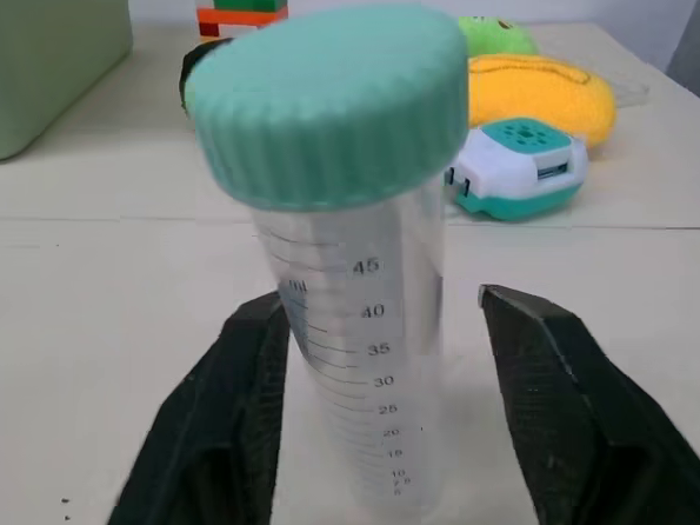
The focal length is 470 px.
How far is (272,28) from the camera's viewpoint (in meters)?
0.07

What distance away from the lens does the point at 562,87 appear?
27.7cm

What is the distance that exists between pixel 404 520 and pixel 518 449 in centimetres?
4.8

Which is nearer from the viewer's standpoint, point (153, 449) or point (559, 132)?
point (153, 449)

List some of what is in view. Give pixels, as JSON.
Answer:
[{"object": "mint-green cap", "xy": [337, 138]}]

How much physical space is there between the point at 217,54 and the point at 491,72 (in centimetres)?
25.5

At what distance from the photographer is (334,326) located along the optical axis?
0.07 m

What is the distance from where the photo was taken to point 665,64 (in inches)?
22.30

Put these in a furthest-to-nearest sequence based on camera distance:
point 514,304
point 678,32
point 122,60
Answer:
point 678,32 → point 122,60 → point 514,304

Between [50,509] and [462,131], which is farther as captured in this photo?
[50,509]

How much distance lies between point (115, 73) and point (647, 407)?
462 millimetres

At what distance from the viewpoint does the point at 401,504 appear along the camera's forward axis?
0.11m

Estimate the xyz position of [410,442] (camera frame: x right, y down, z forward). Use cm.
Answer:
(1.3, 3.9, 10.0)

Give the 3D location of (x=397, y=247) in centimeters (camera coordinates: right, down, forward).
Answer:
(0.7, -0.2, 6.5)

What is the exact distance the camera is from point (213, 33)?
0.35 meters

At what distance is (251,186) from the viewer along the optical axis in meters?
0.06

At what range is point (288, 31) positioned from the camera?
7.0 centimetres

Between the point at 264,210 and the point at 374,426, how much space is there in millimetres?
54
